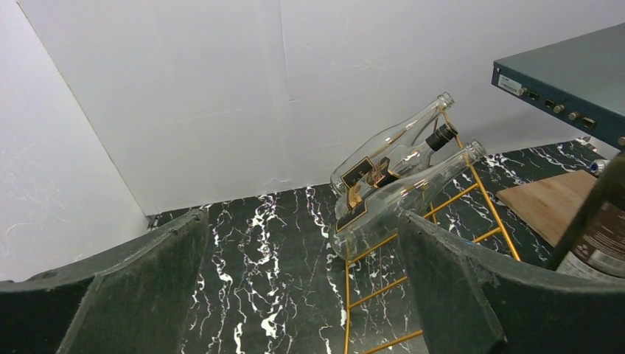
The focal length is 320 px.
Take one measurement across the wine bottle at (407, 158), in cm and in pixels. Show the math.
True span: about 26.6 cm
Opposite edges: (338, 198), (456, 131)
Span in pixels = sqrt((456 - 338)^2 + (198 - 131)^2) = 136 px
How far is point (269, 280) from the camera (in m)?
0.601
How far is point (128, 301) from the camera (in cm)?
8.4
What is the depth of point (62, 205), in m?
0.536
